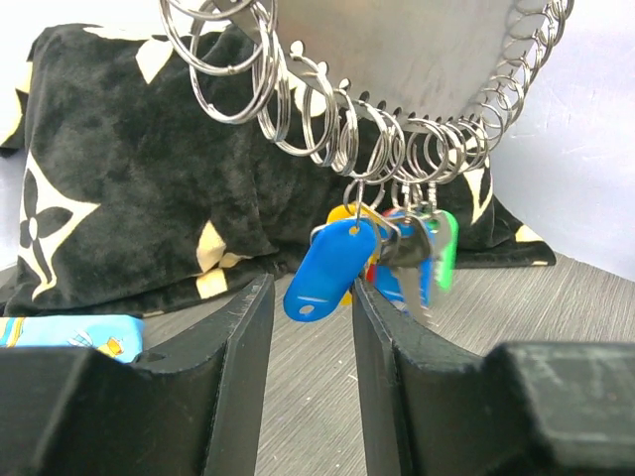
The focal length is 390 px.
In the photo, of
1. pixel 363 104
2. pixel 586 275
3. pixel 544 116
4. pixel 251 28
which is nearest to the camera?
pixel 251 28

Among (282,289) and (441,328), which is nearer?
(441,328)

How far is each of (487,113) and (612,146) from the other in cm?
49.4

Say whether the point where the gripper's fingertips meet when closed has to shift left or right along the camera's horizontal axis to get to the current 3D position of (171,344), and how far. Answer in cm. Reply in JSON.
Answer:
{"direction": "left", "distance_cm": 2.9}

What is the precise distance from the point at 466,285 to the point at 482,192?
123mm

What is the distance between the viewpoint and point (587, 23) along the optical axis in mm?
494

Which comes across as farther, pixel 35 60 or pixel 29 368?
pixel 35 60

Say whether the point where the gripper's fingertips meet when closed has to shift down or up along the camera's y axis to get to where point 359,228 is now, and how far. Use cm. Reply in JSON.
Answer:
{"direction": "up", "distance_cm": 2.1}

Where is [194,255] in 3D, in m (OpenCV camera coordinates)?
(-0.138, 0.018, 0.436)

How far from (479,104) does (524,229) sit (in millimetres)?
486

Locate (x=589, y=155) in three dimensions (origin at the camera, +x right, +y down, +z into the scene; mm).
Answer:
(389, -121, 551)

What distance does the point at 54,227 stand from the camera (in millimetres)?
395

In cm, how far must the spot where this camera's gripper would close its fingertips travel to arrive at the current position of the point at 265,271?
33.4

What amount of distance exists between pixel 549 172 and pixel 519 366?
0.662 meters

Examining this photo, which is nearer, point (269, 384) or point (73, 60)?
point (269, 384)

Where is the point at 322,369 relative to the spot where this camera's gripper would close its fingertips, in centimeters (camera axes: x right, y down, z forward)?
(0.7, 11.4, 24.2)

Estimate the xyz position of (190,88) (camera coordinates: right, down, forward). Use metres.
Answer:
(-0.134, -0.159, 0.408)

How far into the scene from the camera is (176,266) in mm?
438

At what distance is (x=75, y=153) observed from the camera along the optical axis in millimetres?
392

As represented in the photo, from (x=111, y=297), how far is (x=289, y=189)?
225 mm

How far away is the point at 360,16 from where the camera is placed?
0.311ft

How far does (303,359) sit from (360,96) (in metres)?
0.335

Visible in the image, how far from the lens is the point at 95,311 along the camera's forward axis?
418 millimetres

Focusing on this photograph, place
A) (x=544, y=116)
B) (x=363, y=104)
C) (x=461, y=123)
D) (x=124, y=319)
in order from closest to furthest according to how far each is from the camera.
1. (x=363, y=104)
2. (x=461, y=123)
3. (x=124, y=319)
4. (x=544, y=116)

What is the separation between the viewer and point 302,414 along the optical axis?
349 millimetres

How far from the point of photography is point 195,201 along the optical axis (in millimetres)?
412

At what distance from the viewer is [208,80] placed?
1.357ft
